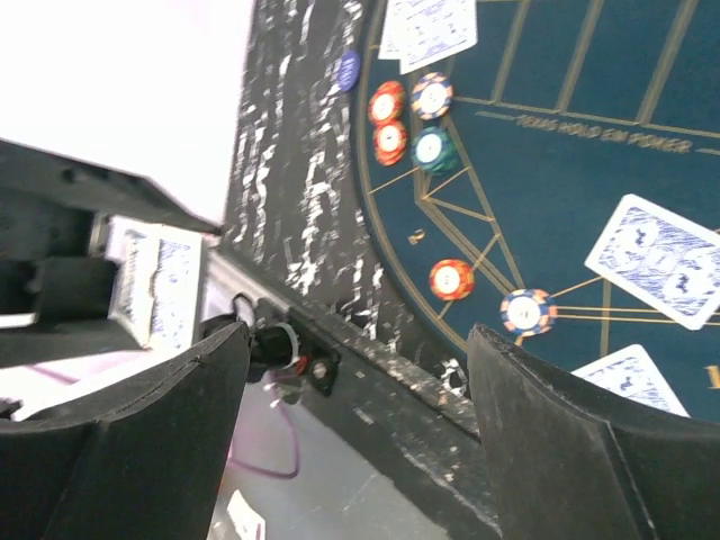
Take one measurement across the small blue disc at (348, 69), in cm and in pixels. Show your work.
Real span ≈ 5.0 cm
Opposite edges: (346, 92), (350, 49)
Apparent span = √((350 − 346)² + (92 − 49)²) = 43 px
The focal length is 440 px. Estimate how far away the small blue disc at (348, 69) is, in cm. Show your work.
Distance = focal length × real span ÷ apparent span = 440 × 5.0 ÷ 43 = 51.2 cm
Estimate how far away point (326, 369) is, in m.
0.60
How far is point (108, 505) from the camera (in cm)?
6.8
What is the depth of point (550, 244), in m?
0.38
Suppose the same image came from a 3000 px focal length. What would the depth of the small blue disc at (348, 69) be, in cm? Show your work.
Distance = focal length × real span ÷ apparent span = 3000 × 5.0 ÷ 43 = 348.8 cm
